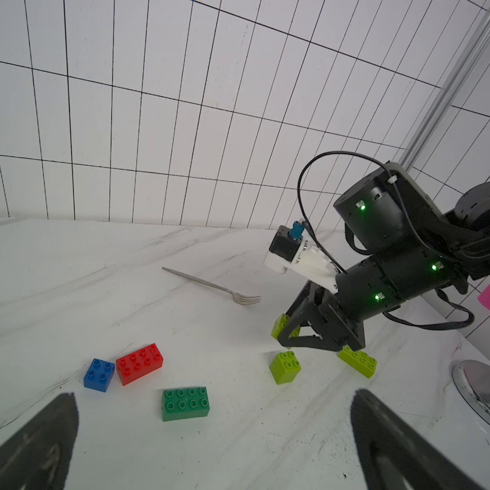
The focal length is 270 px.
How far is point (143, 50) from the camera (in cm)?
52.6
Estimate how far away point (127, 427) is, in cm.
34.9
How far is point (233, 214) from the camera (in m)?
0.81
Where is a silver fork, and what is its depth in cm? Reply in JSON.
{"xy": [244, 300], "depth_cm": 56.8}
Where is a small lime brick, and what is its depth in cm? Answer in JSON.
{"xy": [285, 366], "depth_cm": 43.6}
